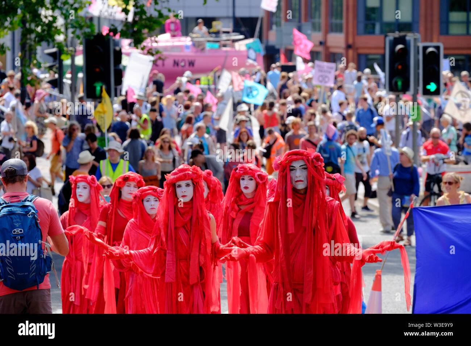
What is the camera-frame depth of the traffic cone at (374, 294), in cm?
671.1
